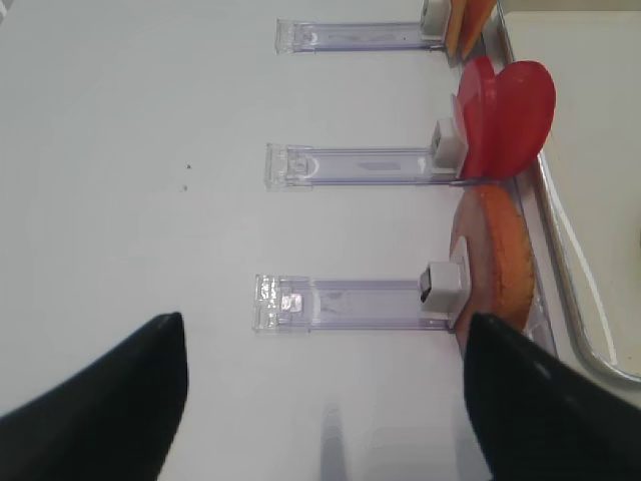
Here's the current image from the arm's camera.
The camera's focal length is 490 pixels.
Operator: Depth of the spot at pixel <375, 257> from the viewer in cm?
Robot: About 34.2 cm.
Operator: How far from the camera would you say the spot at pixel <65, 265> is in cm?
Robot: The spot at pixel <65, 265> sits about 34.4 cm away.
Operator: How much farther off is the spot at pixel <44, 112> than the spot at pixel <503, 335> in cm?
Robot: About 31.6 cm.
